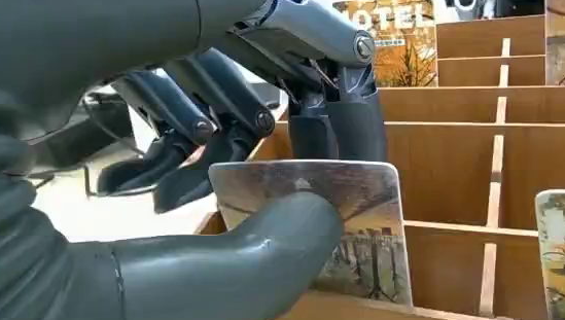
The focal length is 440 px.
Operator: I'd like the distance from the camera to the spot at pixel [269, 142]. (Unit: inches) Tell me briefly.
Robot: Its depth is about 7.8 inches.
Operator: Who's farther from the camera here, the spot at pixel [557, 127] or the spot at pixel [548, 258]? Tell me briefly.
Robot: The spot at pixel [557, 127], by depth.
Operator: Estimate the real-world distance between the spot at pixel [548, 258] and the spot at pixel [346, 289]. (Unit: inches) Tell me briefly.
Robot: Roughly 2.2 inches in a straight line.
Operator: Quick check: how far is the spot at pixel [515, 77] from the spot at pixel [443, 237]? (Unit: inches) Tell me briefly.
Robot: Approximately 4.0 inches.
